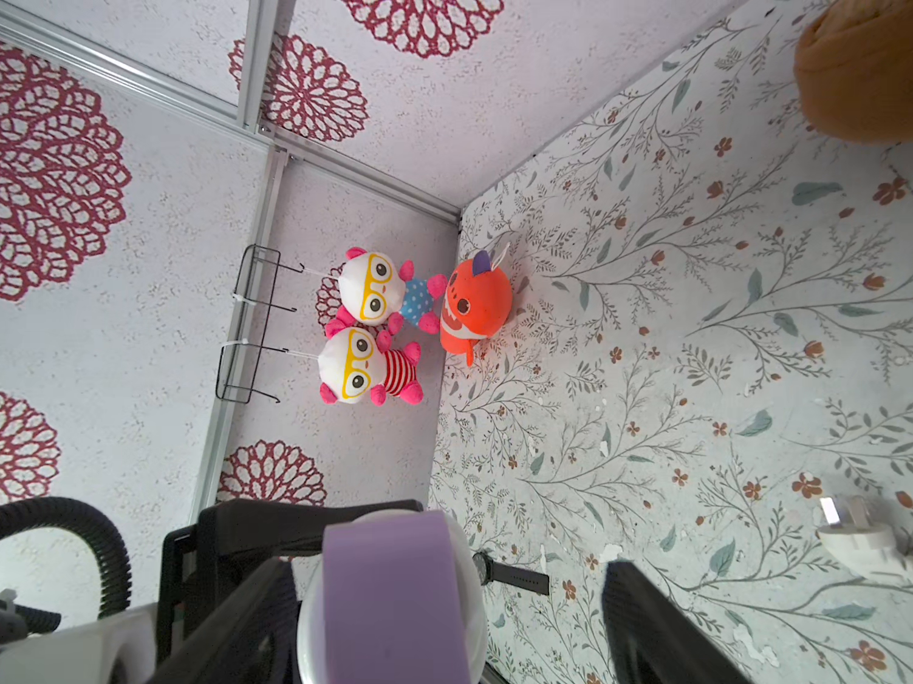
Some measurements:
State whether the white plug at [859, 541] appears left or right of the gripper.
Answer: right
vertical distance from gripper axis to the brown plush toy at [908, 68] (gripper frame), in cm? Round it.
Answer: up by 12 cm
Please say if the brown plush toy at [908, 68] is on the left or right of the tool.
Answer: right
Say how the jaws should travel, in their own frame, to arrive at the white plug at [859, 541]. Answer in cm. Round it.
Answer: right by 24 cm; down by 11 cm; forward by 11 cm
